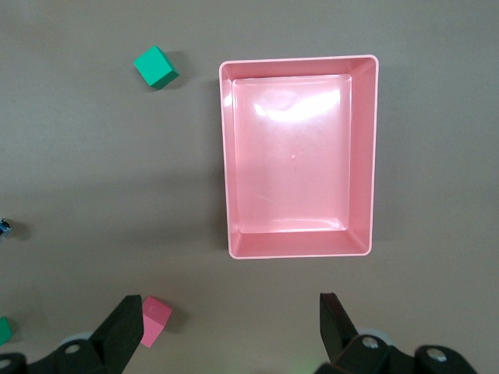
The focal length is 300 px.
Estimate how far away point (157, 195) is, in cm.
60.0
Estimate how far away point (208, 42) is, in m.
0.539
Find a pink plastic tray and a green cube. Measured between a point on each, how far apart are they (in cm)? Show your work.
Pink plastic tray: at (299, 116), depth ≈ 55.9 cm
Green cube: at (157, 69), depth ≈ 50.3 cm
Gap across the image ≈ 25.5 cm
Depth gap = 55.9 - 50.3 = 5.6 cm
Straight-line distance = √(gap across the image² + depth gap²) = √(25.5² + 5.6²) = 26.1 cm
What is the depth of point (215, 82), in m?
0.553
